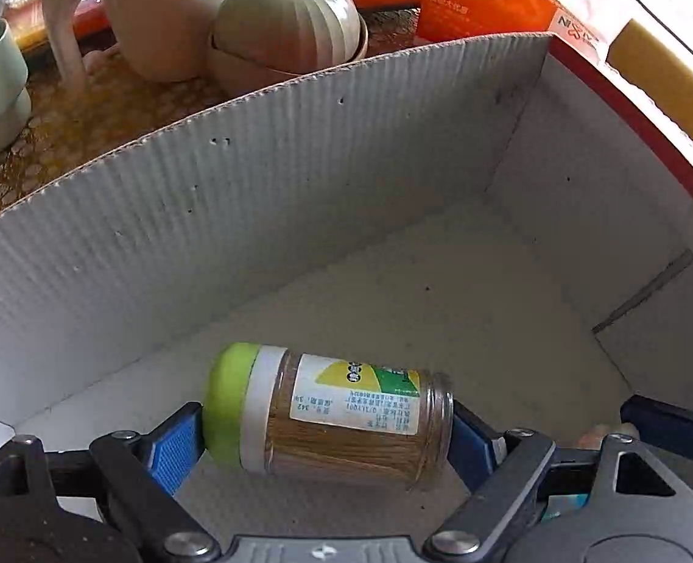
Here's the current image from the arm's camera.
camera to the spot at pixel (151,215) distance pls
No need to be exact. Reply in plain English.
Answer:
5 in or so.
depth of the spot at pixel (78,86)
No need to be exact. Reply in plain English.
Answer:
Somewhere near 9 in.
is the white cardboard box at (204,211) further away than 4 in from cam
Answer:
Yes.
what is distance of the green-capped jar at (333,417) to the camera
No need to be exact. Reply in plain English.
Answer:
The green-capped jar at (333,417) sits about 5 in away.
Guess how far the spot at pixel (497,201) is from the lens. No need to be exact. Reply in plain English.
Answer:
Its depth is about 9 in.
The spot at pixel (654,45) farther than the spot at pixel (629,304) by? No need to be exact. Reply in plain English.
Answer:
The spot at pixel (654,45) is farther by 14 in.
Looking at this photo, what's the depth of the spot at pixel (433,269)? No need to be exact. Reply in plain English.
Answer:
Roughly 9 in from the viewpoint.
